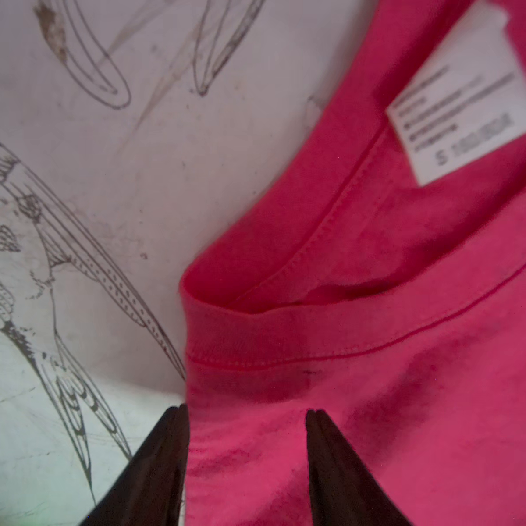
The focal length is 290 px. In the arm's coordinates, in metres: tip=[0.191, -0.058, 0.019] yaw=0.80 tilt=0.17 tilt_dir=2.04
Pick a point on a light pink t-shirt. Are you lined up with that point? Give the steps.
Light pink t-shirt: pixel (464, 311)
Spot straight below the gripper: (247, 406)
Offset right in the image ≈ 0.065 m
Offset up in the image ≈ 0.037 m
Image right, in the arm's axes = (cos(yaw), sin(yaw)) = (cos(0.80), sin(0.80)) = (0.697, 0.717)
Image up, in the arm's axes = (-sin(yaw), cos(yaw)) = (-0.717, 0.697)
Move = offset right · image right + offset up · image up = 0.065 · (0.697, 0.717) + 0.037 · (-0.717, 0.697) = (0.019, 0.072) m
New position = tip + move = (0.191, -0.058) + (0.019, 0.072) = (0.210, 0.014) m
Length of the move = √(0.019² + 0.072²) = 0.074 m
Lined up (within 0.02 m)? 0.074 ≥ 0.02, so no
